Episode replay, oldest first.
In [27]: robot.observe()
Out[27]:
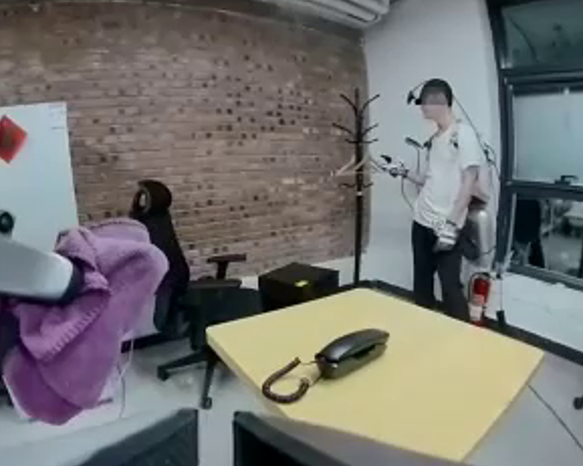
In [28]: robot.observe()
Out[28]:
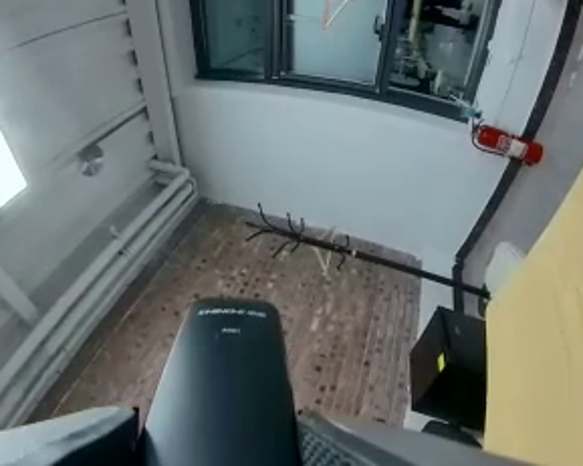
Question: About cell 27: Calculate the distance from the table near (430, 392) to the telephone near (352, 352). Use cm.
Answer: 16

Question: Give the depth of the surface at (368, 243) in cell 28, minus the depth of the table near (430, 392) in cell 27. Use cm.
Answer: 213

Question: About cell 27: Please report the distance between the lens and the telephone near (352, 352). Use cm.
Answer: 52

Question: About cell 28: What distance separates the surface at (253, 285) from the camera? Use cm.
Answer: 218

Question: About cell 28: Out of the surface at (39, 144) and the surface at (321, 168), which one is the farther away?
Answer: surface at (321, 168)

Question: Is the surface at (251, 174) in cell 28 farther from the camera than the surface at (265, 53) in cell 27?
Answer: Yes.

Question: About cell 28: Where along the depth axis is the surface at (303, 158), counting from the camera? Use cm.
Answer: 229

